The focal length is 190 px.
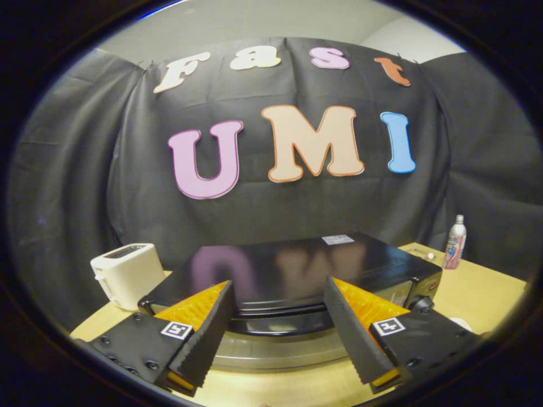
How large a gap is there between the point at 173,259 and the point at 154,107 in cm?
76.1

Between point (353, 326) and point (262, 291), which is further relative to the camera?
point (262, 291)

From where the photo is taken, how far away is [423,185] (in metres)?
0.605

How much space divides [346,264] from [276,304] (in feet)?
0.351

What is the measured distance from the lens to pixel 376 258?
19.6 centimetres

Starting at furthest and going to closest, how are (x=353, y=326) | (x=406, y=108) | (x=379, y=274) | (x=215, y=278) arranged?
(x=406, y=108)
(x=215, y=278)
(x=379, y=274)
(x=353, y=326)

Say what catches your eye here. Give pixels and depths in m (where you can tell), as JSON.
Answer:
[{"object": "wooden table", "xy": [482, 294]}, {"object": "knob", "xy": [422, 305]}, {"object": "white toaster", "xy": [127, 275]}, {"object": "small bottle", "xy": [455, 242]}, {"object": "toaster oven", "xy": [291, 276], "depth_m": 0.184}]

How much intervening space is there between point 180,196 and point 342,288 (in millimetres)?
629

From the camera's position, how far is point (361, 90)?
582 millimetres

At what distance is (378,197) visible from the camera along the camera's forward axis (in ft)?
2.016

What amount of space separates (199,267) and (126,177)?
671 millimetres

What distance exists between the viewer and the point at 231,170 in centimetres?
59.7

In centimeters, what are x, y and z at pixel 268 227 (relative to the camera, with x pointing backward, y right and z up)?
(-61.0, -1.1, -9.1)

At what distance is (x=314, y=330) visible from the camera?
0.109 metres

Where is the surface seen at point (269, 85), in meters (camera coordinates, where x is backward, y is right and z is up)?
(-0.583, -0.017, 0.528)

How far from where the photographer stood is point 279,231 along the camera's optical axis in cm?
61.1

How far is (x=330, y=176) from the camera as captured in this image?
602 mm

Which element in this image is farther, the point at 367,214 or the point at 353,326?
the point at 367,214
